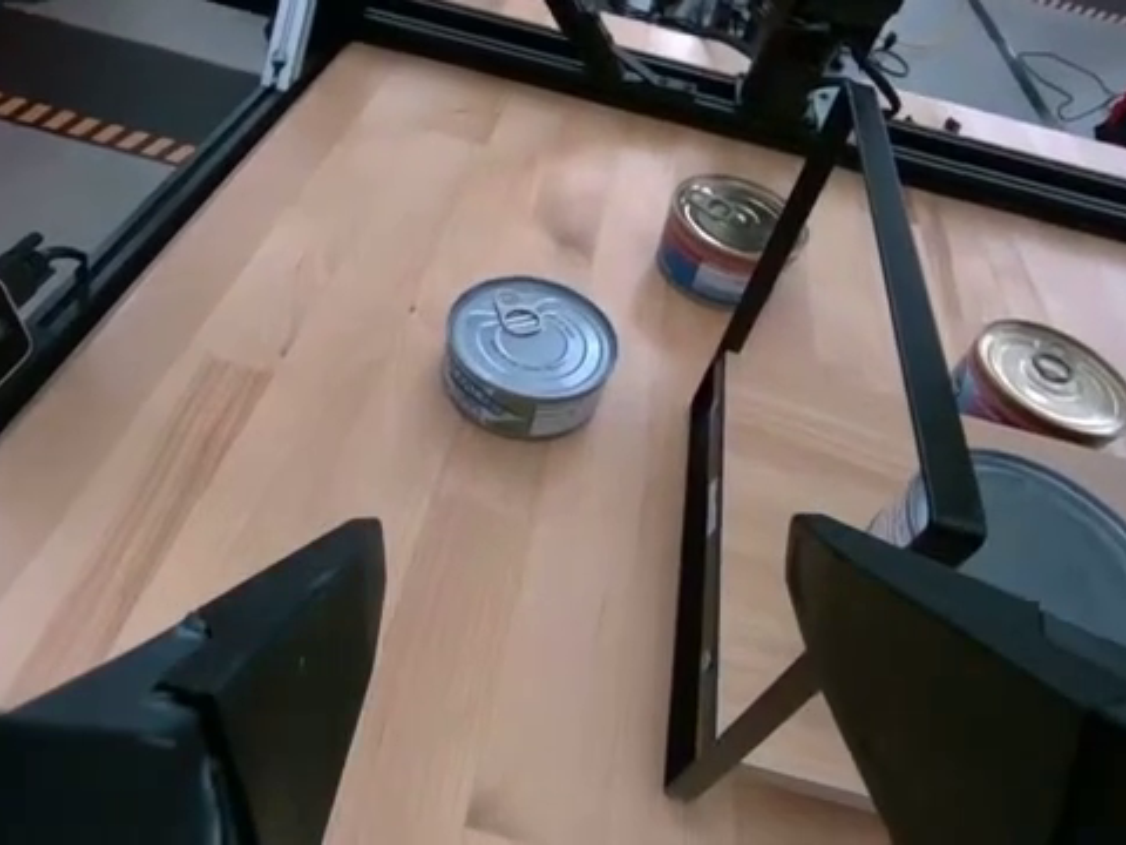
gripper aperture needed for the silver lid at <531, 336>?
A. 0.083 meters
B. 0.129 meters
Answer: A. 0.083 meters
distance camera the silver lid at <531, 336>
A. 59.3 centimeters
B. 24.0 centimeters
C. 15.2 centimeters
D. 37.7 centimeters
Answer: D. 37.7 centimeters
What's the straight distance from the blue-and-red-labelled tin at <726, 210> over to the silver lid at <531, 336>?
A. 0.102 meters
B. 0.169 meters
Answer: B. 0.169 meters
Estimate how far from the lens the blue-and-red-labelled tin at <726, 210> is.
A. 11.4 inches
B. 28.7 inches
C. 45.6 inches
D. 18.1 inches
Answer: D. 18.1 inches
